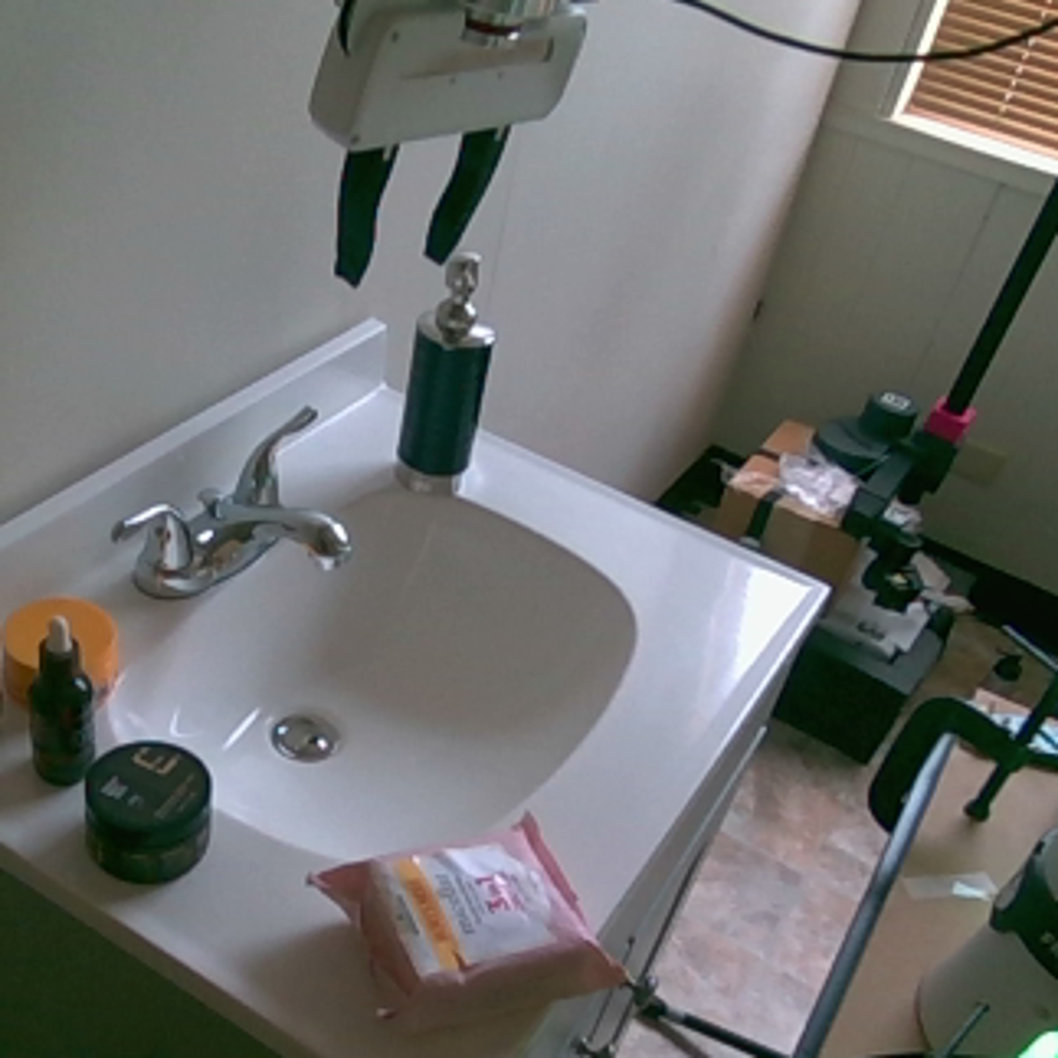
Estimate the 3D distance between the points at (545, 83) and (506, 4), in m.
0.11
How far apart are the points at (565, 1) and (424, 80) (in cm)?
9.8
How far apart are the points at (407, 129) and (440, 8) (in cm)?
6.5
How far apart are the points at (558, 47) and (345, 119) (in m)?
0.18
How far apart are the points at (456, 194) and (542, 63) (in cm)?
9.3
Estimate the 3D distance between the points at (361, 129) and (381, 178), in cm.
5.4
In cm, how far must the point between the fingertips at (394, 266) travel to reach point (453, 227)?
4.8
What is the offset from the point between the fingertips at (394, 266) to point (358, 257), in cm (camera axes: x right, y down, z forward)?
-2.3, 1.0, -4.8
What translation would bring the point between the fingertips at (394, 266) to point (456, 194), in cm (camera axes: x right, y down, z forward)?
4.1, -4.5, -0.6
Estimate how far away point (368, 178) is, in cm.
76.2
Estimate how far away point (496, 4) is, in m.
0.70
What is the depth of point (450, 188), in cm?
84.7
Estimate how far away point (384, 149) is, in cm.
74.8
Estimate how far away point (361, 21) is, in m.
0.68
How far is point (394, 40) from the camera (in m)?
0.69
